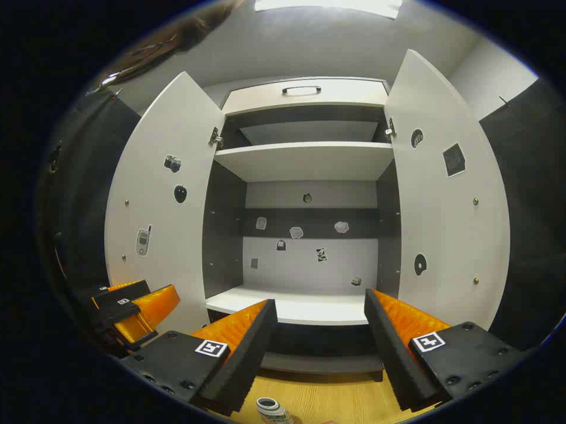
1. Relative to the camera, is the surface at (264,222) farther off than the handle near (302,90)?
Yes
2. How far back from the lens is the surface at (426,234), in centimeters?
26.3 cm
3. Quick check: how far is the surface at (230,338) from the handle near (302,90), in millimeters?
655 mm
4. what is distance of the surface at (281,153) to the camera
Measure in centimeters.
48.8 cm
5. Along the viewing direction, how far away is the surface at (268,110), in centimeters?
50.7 cm
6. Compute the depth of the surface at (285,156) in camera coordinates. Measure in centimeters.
50.4 cm
